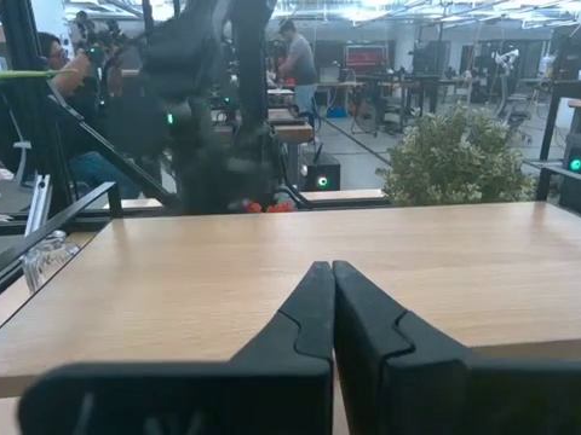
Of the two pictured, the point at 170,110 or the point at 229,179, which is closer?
the point at 170,110

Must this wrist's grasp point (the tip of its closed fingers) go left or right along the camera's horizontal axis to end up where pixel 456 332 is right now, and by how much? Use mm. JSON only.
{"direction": "right", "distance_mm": 66}

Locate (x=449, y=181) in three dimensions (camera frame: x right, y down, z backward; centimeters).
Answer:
(18.6, -4.2, -45.1)

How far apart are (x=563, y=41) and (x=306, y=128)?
2927 millimetres

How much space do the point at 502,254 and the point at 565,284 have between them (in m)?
0.045

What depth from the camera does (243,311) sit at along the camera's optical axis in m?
0.203

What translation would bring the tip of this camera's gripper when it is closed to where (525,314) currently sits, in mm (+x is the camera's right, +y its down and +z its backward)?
(106, 31, -84)

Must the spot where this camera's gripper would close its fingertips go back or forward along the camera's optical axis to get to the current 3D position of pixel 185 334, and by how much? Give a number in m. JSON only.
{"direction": "forward", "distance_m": 0.078}

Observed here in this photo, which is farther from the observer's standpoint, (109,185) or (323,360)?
(109,185)

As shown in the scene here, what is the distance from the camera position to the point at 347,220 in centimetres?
32.6

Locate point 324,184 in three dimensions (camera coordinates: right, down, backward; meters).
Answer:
(0.239, -0.231, -2.700)

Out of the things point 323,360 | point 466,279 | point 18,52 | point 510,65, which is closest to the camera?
point 323,360

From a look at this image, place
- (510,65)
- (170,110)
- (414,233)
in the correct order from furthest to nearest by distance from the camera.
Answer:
(510,65), (170,110), (414,233)

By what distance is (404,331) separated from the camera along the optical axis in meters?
0.066

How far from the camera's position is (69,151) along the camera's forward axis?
0.676 m

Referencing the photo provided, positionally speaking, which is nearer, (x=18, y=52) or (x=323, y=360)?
(x=323, y=360)

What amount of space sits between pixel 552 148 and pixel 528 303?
4057mm

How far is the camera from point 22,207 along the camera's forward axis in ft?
2.255

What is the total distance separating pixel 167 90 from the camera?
39.1 cm

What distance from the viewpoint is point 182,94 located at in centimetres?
40.1

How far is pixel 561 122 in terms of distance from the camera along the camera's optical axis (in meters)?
3.476

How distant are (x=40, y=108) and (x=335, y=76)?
11.028 ft

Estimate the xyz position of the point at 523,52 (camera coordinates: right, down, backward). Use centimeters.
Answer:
(214.2, -151.8, -351.5)

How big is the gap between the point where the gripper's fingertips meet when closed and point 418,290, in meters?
0.124

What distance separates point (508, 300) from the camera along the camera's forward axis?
0.204 m

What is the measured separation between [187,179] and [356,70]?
11.733ft

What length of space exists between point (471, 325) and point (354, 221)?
0.148 meters
